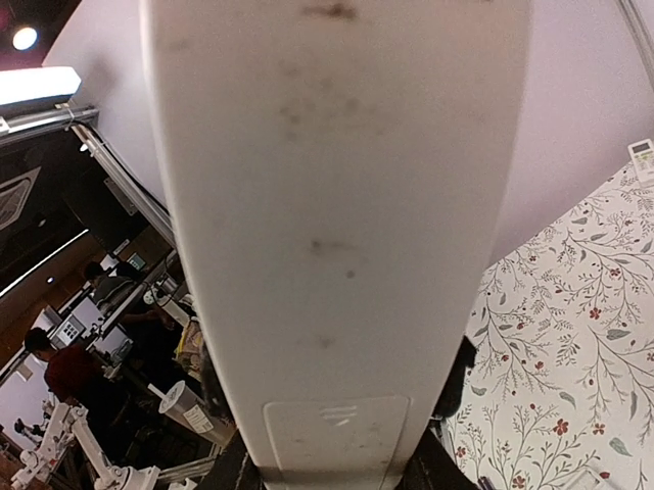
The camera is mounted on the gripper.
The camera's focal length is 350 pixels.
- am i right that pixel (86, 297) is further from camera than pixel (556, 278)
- Yep.
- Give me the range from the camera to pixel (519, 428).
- 13.0 in.
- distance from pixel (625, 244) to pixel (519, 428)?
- 12.5 in.
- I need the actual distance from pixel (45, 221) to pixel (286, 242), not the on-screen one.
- 201.9 in.
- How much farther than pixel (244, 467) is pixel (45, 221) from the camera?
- 137.2 in.
